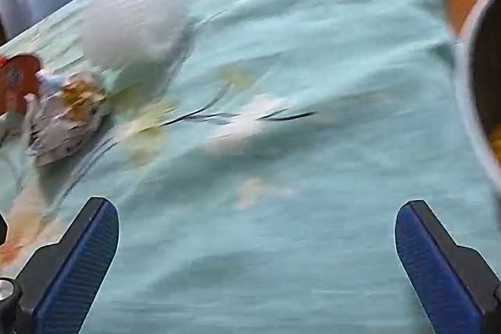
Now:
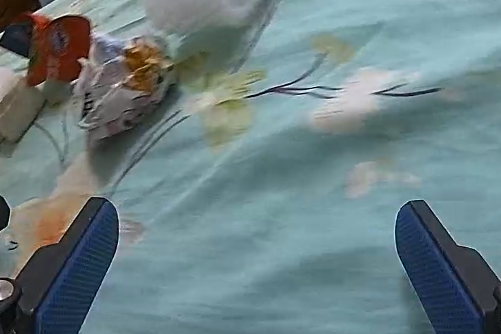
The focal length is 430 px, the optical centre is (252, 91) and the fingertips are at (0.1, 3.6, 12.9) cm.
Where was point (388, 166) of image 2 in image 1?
[270, 182]
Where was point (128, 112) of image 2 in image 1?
[67, 140]
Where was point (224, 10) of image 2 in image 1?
[146, 47]
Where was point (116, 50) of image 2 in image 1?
[56, 86]
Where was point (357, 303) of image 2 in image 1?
[237, 300]
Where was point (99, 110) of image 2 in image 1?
[42, 140]
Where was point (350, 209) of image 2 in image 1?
[235, 219]
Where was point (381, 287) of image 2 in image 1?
[257, 286]
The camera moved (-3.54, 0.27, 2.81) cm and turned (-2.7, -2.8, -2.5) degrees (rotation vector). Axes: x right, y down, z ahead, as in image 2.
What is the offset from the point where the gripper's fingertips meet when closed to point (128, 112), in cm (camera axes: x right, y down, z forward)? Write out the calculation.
Match in image 1: (67, 140)
Lens distortion: too large to triangulate
Estimated depth ≈ 22.5 cm
Right of the camera ≈ -6.7 cm
Down from the camera ≈ 1.1 cm
From the fingertips = (right, down, depth) - fingertips = (-6.7, 1.1, 22.5) - (0.1, 3.6, 12.9) = (-6.8, -2.5, 9.6) cm
Is that point where the fingertips would close? no
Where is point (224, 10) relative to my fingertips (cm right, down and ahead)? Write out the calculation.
Match in image 1: (146, 47)
Lens distortion: small
Corrected for the turn = (146, 47) rotated by (2.7, 2.8, 2.5) degrees = (170, 23)
Parallax in x = 170 - 224 = -54 px
Pixels from centre = 170 - 252 = -82 px
Depth = (focal length × move right - pixels from centre × move ahead) / parallax = (430 × (-3.54) - (-82) × 2.81) / (-54) = (-1522.2 - (-230.42)) / (-54) = -1291.78 / (-54) = 23.9 cm
Right of the camera = (x - centre x) × depth / focal length = (224 - 252) × 23.9 / 430 = -1.6 cm
Down from the camera = (y - centre y) × depth / focal length = (10 - 91) × 23.9 / 430 = -4.5 cm
From the fingertips = (right, down, depth) - fingertips = (-1.6, -4.5, 23.9) - (0.1, 3.6, 12.9) = (-1.7, -8.1, 11.0) cm
Is that point where the fingertips would close? no
